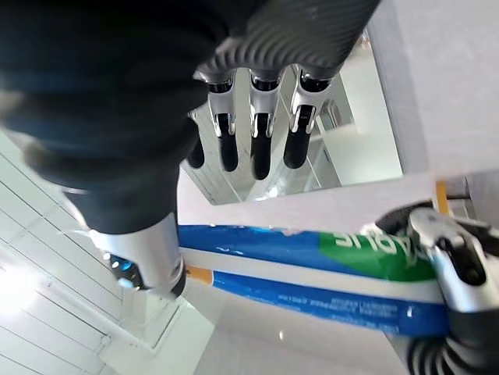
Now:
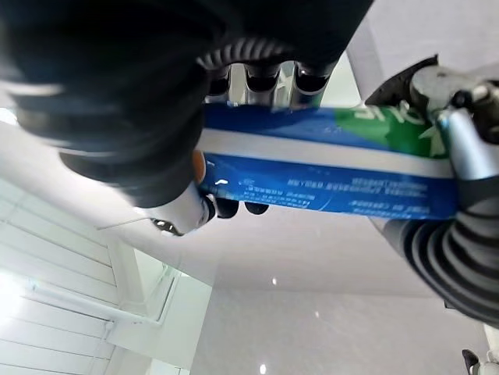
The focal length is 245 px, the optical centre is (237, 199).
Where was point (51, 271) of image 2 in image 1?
[68, 271]
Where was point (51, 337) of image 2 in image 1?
[49, 338]
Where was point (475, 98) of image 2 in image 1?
moved
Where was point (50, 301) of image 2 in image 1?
[58, 301]
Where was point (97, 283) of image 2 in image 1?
[106, 293]
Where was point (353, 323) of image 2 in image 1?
out of view
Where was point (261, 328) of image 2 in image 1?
out of view
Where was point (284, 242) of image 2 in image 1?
hidden
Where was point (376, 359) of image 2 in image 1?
out of view
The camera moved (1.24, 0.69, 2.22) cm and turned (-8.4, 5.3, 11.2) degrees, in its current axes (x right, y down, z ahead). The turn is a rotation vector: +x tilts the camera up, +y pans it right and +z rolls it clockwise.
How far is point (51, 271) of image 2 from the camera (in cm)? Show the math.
In image 1: (68, 271)
Lens distortion: small
With the camera's turn undone = (68, 271) rotated by (8.4, -5.3, -11.2) degrees = (55, 271)
Disparity in x = 55 - 51 = 4 px, too small to triangulate
Depth by eye ≈ 180.1 cm
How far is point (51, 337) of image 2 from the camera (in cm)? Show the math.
In image 1: (49, 338)
Lens distortion: small
With the camera's turn undone = (49, 338) rotated by (8.4, -5.3, -11.2) degrees = (56, 336)
Disparity in x = 56 - 51 = 5 px, too small to triangulate
Depth by eye ≈ 188.1 cm
